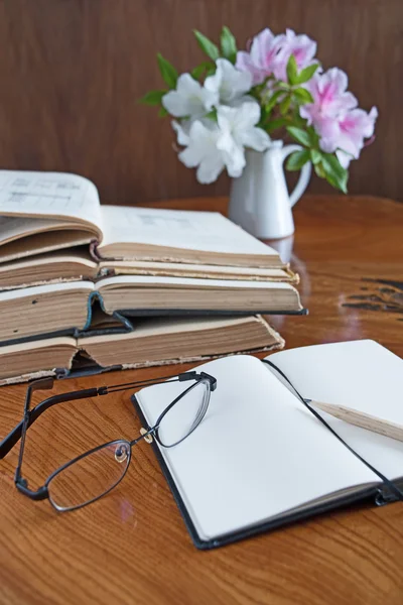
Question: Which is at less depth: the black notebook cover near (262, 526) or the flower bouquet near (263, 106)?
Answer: black notebook cover

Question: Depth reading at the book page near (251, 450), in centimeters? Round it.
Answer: 57

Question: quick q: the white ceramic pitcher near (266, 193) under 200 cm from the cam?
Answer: Yep

